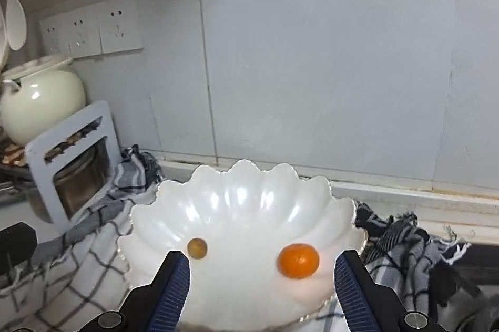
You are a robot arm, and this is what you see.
1. Is a gripper opening of 10 centimeters wide enough to fit around the small tangerine?
Yes
2. Please state whether the white scalloped bowl at (247, 197) is down or up from the small tangerine in the image frame.
Up
3. When the white scalloped bowl at (247, 197) is moved to the small yellow-brown fruit at (197, 248), is the motion up or down in the image?
Down
4. If the small tangerine stays put, which way does the small yellow-brown fruit at (197, 248) go to reach it, right or left?
Right
